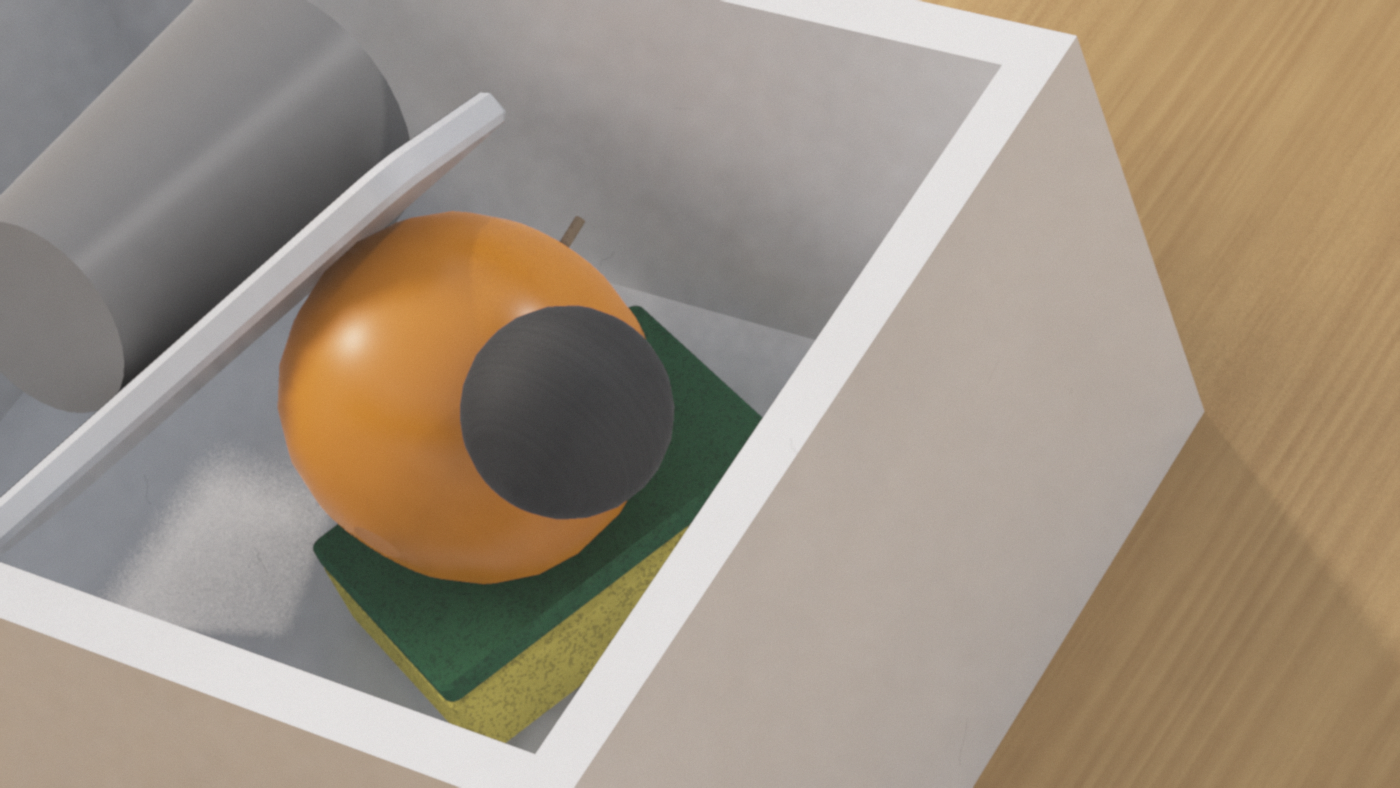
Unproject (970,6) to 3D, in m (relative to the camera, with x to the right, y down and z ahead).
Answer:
(0.066, -0.095, 1.035)

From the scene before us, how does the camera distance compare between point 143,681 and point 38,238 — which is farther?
point 38,238

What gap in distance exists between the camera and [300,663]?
95.9 centimetres

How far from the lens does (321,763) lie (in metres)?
0.797

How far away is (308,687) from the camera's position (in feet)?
2.606

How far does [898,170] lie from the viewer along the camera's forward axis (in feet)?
2.944

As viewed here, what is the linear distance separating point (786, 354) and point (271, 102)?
0.453ft

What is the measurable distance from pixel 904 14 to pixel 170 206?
0.163 metres

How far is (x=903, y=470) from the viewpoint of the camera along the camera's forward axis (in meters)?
0.829

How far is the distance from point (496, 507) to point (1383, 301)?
20.9 centimetres

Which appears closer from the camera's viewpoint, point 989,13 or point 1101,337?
point 1101,337

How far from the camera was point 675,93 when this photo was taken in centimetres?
92.2

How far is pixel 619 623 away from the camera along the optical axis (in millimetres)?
924

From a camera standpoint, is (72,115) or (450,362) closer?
(450,362)

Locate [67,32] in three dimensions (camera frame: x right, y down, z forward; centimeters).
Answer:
(-15.4, -8.8, 102.8)

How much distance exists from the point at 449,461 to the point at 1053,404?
4.93 inches

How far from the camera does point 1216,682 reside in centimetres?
88.2
